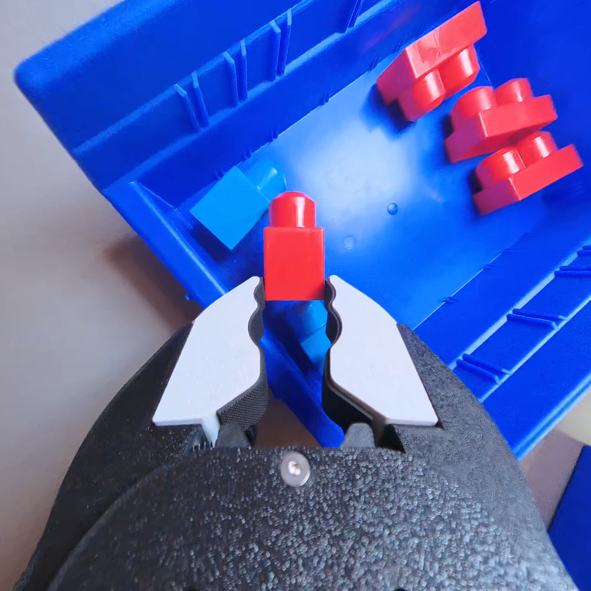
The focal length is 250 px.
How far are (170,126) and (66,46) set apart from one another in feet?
0.138

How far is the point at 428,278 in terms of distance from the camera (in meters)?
0.207

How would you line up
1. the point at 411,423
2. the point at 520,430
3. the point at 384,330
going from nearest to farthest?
the point at 411,423, the point at 384,330, the point at 520,430

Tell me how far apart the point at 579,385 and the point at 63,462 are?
30.2cm

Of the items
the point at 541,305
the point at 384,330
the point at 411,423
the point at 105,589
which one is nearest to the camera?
the point at 105,589

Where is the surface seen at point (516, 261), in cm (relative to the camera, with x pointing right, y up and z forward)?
(17.8, 2.7, 20.0)

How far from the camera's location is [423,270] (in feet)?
0.675

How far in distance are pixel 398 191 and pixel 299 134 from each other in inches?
3.43

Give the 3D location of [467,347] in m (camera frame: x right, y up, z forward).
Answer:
(0.113, -0.034, 0.162)

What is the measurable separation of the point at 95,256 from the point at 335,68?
192mm

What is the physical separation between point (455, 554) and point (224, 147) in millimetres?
177

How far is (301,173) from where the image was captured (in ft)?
0.590

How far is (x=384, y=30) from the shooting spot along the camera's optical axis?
152mm

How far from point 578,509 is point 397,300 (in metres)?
0.355

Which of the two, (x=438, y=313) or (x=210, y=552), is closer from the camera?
(x=210, y=552)

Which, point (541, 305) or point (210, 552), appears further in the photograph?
point (541, 305)

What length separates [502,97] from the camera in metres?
0.181

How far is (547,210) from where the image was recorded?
223 millimetres

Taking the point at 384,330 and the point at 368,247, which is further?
the point at 368,247

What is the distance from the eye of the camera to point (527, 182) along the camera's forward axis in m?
0.179

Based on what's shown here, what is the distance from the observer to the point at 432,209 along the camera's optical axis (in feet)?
0.665

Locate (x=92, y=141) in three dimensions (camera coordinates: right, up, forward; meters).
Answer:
(-0.074, 0.056, 0.091)

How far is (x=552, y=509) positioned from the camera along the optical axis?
305mm
